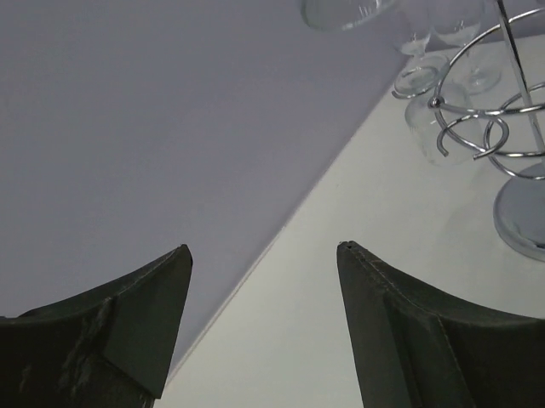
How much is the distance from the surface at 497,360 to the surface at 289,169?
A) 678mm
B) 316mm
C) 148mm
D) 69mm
A
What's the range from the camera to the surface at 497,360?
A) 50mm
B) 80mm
A
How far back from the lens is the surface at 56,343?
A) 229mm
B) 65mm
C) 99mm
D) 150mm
B
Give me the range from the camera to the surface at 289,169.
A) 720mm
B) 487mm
A
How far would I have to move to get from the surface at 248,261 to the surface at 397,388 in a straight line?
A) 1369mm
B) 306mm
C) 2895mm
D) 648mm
D
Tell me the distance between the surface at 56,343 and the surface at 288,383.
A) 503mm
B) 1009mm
A
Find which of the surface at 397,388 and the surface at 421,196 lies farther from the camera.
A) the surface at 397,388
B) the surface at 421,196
B
